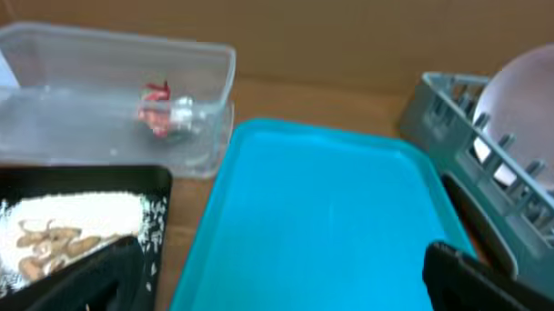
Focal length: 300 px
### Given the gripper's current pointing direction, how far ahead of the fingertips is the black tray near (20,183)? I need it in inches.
7.3

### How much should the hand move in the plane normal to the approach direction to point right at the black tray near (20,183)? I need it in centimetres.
left 27.4, down 9.4

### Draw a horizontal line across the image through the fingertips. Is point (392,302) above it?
no

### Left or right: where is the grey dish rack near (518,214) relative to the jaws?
right

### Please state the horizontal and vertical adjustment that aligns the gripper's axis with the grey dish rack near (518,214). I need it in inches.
right 10.0, down 5.2

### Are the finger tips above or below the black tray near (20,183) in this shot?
below

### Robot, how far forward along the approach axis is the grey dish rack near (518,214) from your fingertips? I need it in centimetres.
18.3

